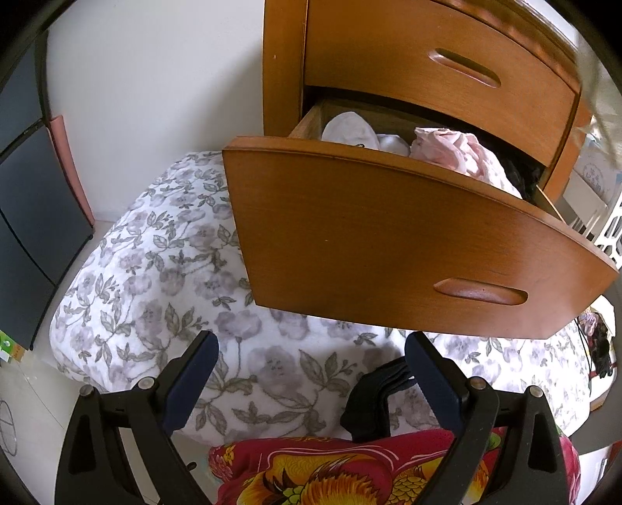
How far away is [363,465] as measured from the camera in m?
0.109

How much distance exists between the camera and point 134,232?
0.438 metres

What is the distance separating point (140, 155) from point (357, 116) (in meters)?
1.009

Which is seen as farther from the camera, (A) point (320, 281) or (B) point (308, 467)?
(A) point (320, 281)

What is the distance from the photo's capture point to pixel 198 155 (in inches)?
26.11

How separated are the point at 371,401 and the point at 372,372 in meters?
0.084

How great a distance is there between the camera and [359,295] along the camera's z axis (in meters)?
0.176

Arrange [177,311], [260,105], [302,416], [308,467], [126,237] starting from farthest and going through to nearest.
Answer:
[260,105] → [126,237] → [177,311] → [302,416] → [308,467]

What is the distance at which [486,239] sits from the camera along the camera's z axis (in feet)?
0.370

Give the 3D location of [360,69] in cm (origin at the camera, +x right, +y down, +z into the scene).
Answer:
(5.8, -22.5, 19.7)

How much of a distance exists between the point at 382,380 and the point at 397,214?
0.184 m

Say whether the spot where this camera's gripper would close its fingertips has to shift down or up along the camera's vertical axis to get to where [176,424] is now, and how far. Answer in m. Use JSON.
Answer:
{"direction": "down", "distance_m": 0.022}

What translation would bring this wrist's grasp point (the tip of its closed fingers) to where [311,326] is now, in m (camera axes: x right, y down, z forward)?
(0.002, 0.051, 0.206)

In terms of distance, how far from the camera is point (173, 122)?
2.078ft

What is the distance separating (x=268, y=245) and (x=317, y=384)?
218 mm

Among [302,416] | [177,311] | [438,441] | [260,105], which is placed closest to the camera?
[438,441]

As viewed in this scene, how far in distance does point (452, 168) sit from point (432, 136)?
4.3cm

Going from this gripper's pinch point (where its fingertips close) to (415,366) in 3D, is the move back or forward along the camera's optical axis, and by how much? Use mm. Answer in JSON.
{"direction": "back", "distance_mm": 31}

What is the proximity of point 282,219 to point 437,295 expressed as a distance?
0.406 ft

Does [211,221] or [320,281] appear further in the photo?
[211,221]

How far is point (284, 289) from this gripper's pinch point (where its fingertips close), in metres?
0.062

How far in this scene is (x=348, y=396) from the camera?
276 millimetres

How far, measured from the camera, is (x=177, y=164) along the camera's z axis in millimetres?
634

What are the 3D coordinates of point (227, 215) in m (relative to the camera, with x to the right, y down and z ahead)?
(-0.176, -0.110, 0.477)

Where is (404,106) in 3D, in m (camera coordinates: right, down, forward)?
(0.156, -0.267, 0.307)

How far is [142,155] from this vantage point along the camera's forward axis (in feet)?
2.453
